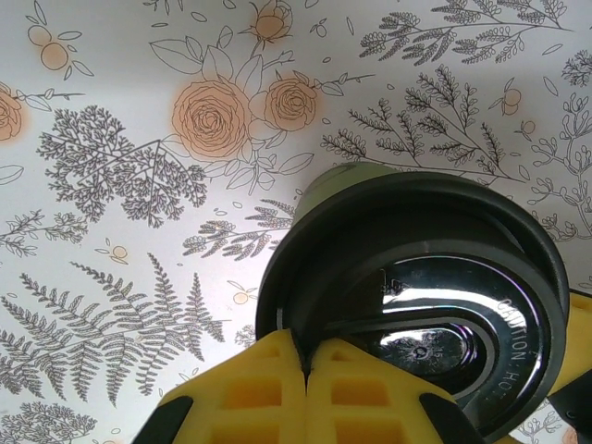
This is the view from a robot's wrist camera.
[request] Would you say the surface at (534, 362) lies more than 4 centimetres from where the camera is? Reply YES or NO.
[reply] YES
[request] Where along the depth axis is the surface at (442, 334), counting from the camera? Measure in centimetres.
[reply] 9.2
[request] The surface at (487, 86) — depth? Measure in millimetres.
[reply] 192
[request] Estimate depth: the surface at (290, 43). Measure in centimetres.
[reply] 17.8
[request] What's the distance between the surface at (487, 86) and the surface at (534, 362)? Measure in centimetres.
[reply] 15.3
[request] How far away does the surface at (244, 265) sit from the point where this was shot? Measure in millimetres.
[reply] 212
